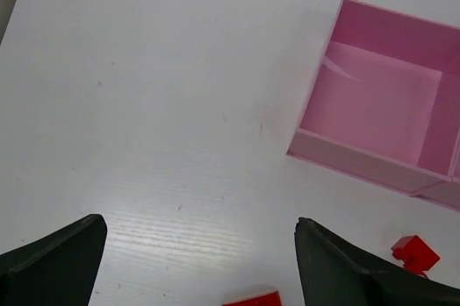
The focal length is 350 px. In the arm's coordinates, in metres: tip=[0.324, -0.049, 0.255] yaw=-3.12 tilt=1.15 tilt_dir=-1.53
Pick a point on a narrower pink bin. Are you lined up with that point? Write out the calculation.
Narrower pink bin: at (398, 95)
Where the gripper would land if it went straight down: (213, 258)
Error right in the image ≈ 0.221 m
Error up in the image ≈ 0.192 m
Image right, in the arm's axes = (cos(yaw), sin(yaw)) = (cos(-3.12), sin(-3.12)) = (-1.000, -0.022)
Image up, in the arm's axes = (-sin(yaw), cos(yaw)) = (0.022, -1.000)
Move = error right × image right + error up × image up = 0.221 × (-1.000, -0.022) + 0.192 × (0.022, -1.000) = (-0.217, -0.197) m
New position = tip + move = (0.324, -0.049) + (-0.217, -0.197) = (0.107, -0.246) m
Length of the move = √((-0.217)² + (-0.197)²) = 0.293 m
Lined up (within 0.02 m)? 0.293 ≥ 0.02, so no
